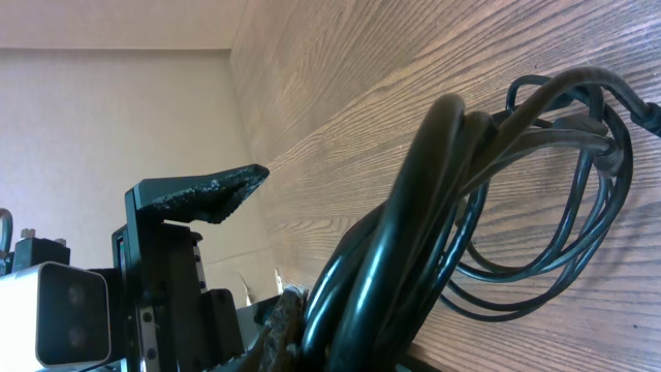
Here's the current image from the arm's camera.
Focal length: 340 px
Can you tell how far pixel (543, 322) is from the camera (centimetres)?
~28.1 centimetres
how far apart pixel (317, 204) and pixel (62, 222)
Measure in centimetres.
~67.8 centimetres
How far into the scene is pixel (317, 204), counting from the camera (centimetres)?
~65.4 centimetres
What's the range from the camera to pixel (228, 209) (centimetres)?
~23.5 centimetres
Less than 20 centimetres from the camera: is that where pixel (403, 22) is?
No
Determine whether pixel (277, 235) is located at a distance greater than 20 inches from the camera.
Yes
